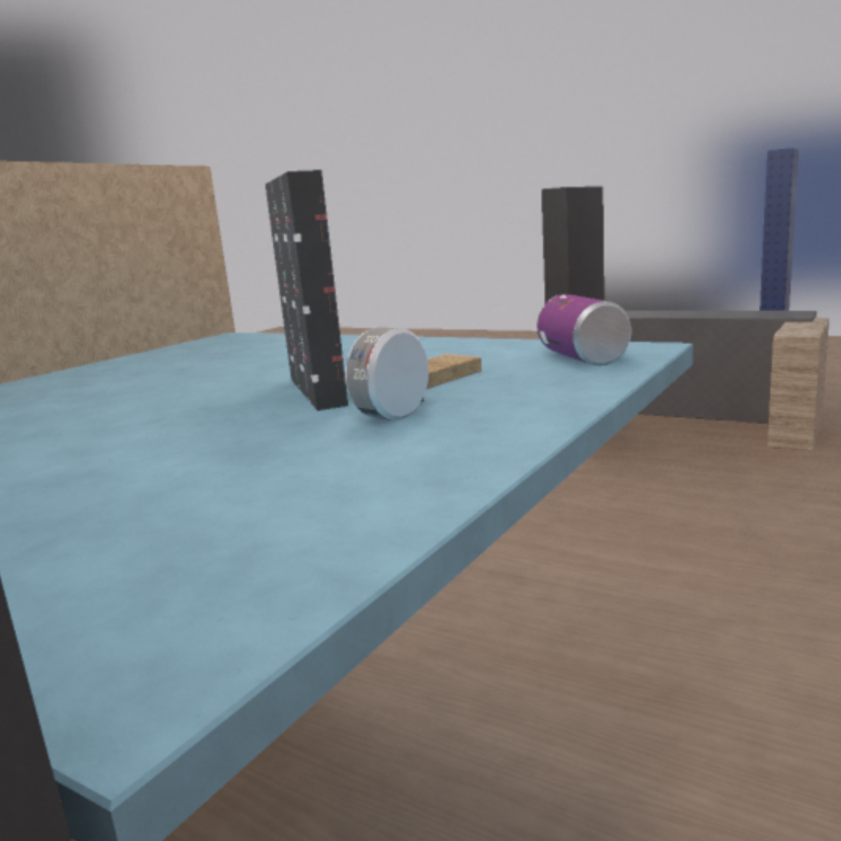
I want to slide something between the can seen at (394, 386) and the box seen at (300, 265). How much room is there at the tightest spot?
Approx. 2.1 in.
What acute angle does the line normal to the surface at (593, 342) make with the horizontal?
Approx. 0 degrees.
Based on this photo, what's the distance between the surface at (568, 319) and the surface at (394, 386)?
Approx. 10.7 in.
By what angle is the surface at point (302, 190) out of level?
Approx. 90 degrees.
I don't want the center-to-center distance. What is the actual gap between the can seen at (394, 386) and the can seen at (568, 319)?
Approx. 8.1 in.
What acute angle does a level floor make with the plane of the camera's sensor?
Approx. 74 degrees.
